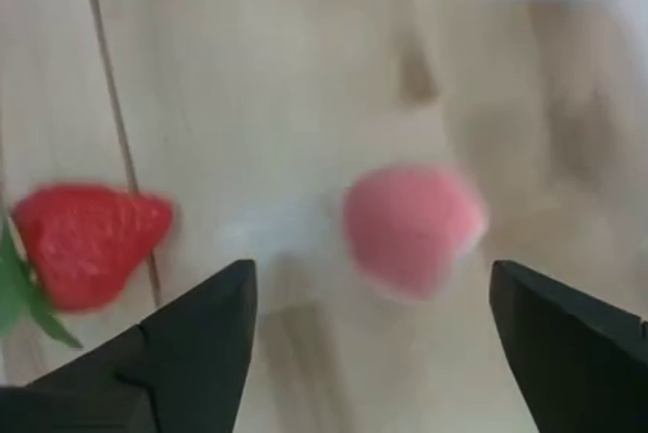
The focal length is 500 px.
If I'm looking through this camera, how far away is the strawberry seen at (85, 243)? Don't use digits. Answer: Eleven centimetres
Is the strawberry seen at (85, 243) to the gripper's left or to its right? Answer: Left
